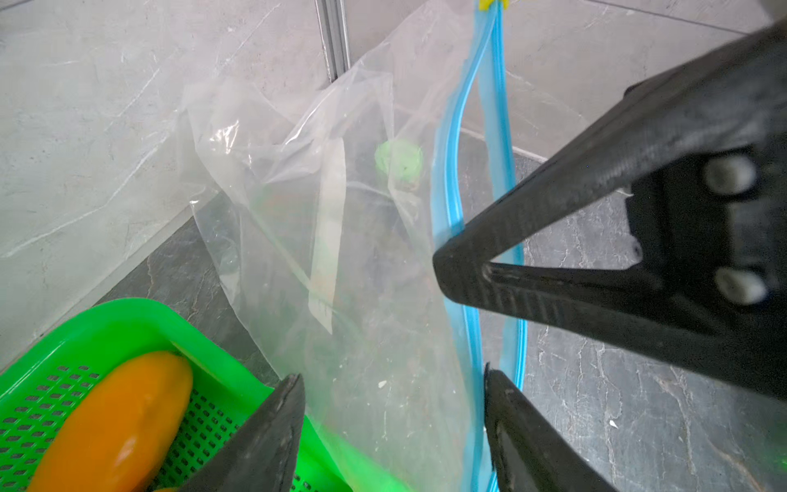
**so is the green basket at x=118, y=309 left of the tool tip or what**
yes

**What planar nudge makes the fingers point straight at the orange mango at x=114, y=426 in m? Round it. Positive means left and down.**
[0.21, 0.12]

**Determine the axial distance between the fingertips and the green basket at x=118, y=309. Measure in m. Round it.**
0.11

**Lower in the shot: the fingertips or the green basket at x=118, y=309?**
the fingertips

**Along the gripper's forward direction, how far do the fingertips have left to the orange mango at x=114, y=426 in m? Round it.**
0.06

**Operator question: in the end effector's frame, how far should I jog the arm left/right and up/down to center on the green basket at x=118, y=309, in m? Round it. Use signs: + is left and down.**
[0.22, 0.06]

